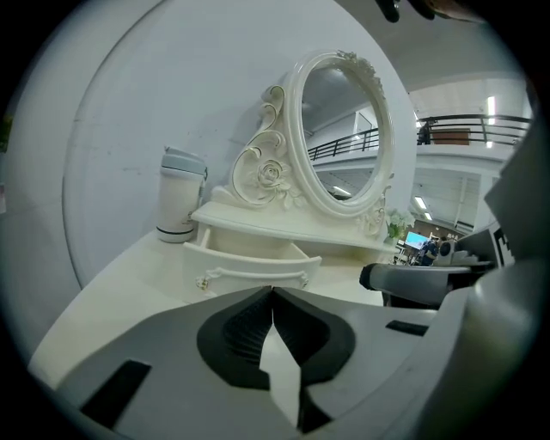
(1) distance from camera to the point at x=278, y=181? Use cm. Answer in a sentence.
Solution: The camera is 30.9 centimetres from the point at x=278, y=181.
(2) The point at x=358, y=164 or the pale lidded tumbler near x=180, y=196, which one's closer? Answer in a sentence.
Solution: It's the pale lidded tumbler near x=180, y=196.
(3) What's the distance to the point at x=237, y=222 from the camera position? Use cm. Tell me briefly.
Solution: Around 18.1 centimetres.
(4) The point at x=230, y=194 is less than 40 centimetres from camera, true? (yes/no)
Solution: Yes
